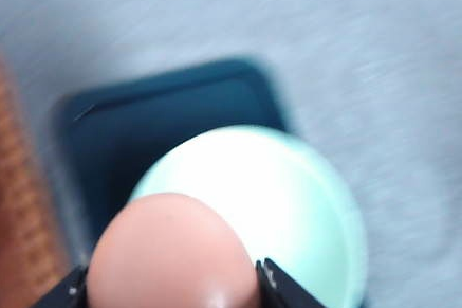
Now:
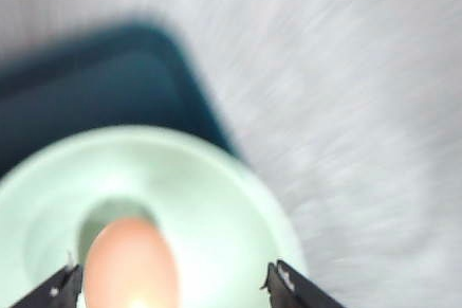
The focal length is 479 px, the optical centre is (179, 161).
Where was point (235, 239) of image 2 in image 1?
[309, 220]
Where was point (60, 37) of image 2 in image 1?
[187, 65]
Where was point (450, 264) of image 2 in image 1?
[461, 273]
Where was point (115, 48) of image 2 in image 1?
[226, 77]
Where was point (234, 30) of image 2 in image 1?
[310, 76]
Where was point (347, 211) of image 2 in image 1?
[385, 221]
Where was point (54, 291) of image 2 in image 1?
on the gripper
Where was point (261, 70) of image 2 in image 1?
[328, 108]
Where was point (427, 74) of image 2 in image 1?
[452, 128]
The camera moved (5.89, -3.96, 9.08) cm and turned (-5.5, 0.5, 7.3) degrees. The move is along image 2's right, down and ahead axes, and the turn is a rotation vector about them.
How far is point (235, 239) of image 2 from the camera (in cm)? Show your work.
In image 1: (309, 220)
Lens distortion: small
Corrected for the turn = (309, 220) rotated by (5.5, -0.5, -7.3) degrees = (307, 157)
Parallax in y = 157 - 239 = -82 px
Pixels from centre = 157 - 161 = -4 px
Depth = (focal length * move down - pixels from centre * move ahead) / parallax = (479 * (-3.96) - (-4) * 9.08) / (-82) = (-1896.84 - (-36.32)) / (-82) = -1860.52 / (-82) = 22.7 cm
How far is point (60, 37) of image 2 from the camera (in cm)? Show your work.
In image 1: (187, 65)
Lens distortion: small
Corrected for the turn = (187, 65) rotated by (5.5, -0.5, -7.3) degrees = (167, 16)
Parallax in x = 167 - 60 = 107 px
Pixels from centre = 167 - 179 = -12 px
Depth = (focal length * move right - pixels from centre * move ahead) / parallax = (479 * 5.89 - (-12) * 9.08) / 107 = (2821.31 - (-108.96)) / 107 = 2930.27 / 107 = 27.4 cm
